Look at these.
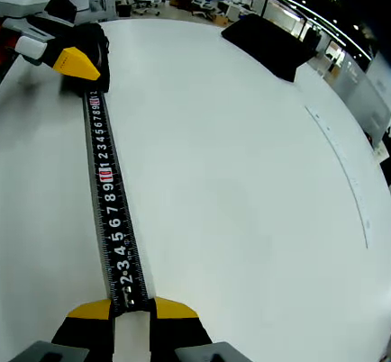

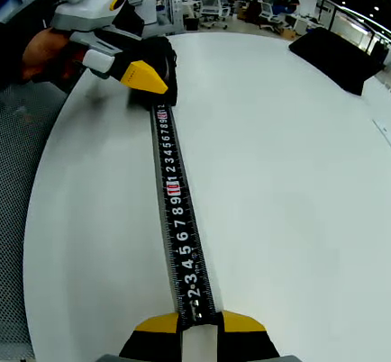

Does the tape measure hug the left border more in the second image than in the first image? No.
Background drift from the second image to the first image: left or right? Left.
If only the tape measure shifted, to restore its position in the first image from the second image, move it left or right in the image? Left.
